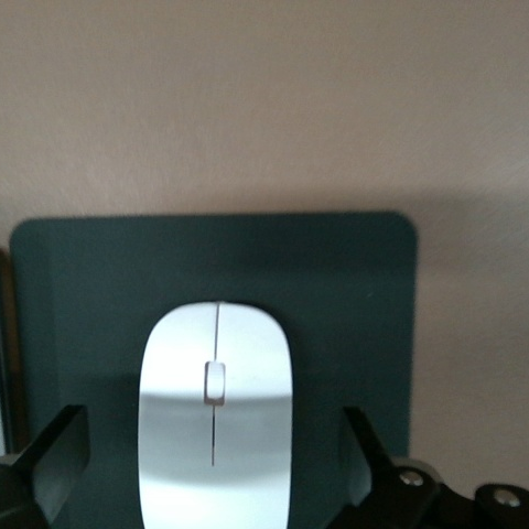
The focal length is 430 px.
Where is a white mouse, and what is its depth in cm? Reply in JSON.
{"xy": [216, 386], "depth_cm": 15.7}
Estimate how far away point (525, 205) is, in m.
0.16
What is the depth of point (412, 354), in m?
0.17
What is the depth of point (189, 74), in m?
0.16
